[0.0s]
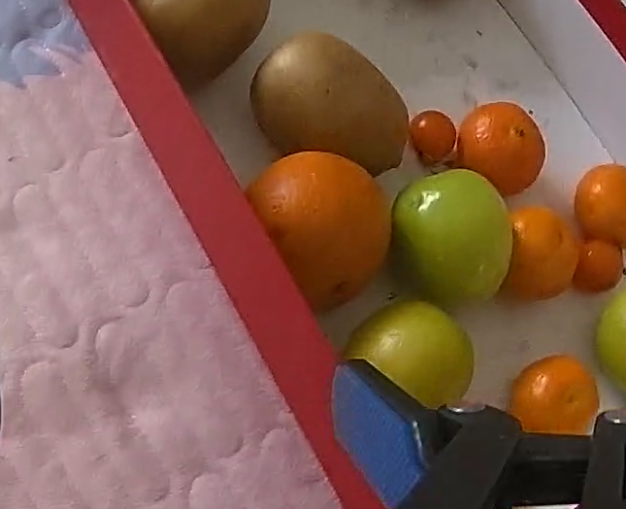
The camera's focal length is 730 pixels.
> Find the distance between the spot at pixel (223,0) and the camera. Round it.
11 inches.
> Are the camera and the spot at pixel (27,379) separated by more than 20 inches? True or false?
False.
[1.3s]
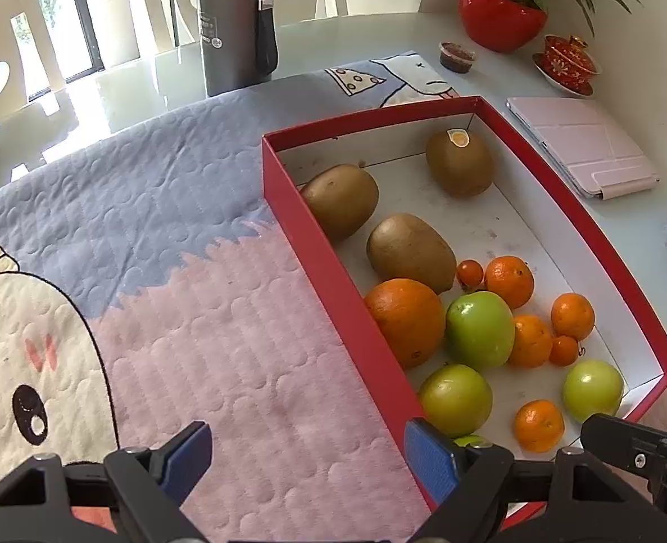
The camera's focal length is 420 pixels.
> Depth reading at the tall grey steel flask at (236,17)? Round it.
14 inches.
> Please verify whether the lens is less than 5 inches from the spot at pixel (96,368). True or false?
False.
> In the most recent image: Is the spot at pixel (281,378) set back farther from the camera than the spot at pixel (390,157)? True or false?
False.
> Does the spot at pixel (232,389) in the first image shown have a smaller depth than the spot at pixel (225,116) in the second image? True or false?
True.
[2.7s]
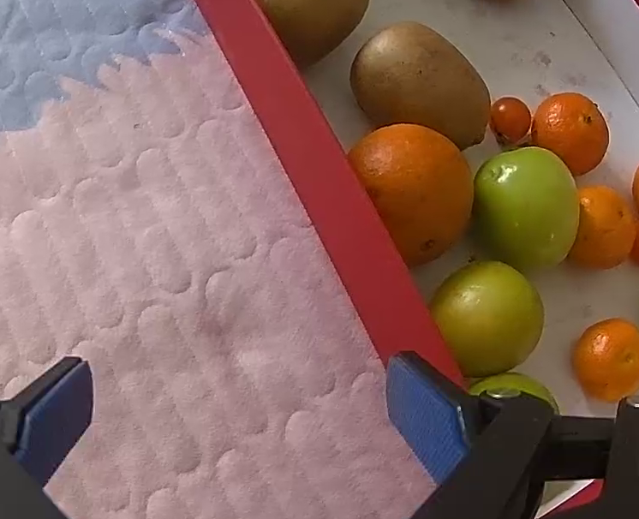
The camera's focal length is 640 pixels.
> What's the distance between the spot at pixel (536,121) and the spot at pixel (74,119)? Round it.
9 inches.
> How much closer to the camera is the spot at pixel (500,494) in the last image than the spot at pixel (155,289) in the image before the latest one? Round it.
9 inches.
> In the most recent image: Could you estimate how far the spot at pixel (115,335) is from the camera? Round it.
10 inches.
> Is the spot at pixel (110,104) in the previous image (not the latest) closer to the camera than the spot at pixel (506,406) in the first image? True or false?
False.
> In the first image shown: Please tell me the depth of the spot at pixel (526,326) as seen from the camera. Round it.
12 inches.
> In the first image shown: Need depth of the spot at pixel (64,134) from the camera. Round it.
11 inches.
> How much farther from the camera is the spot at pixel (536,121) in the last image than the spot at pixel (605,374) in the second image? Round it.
2 inches.
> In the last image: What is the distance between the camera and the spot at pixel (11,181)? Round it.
10 inches.
